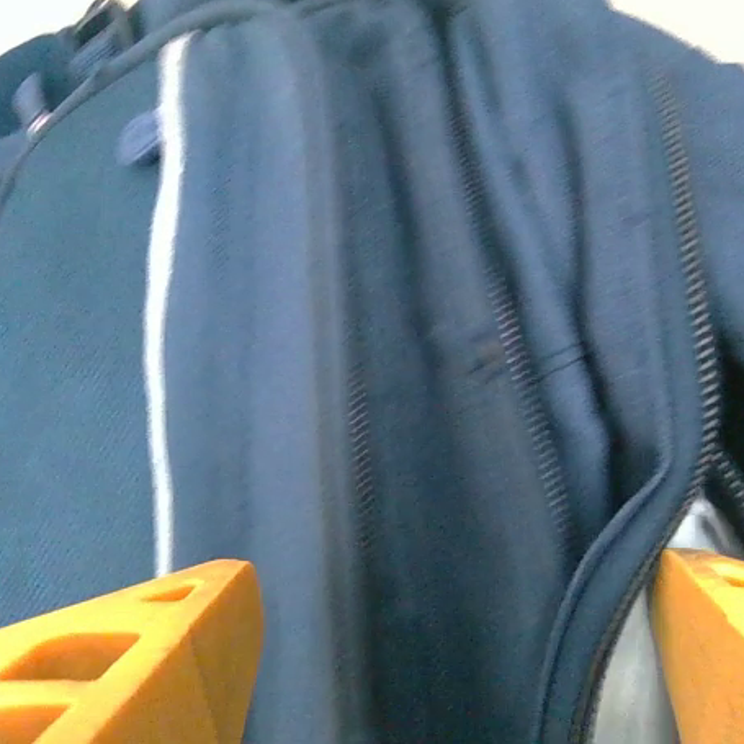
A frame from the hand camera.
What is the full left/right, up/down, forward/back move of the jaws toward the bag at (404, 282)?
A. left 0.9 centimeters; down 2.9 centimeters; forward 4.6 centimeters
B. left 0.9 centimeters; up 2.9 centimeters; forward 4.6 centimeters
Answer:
B.
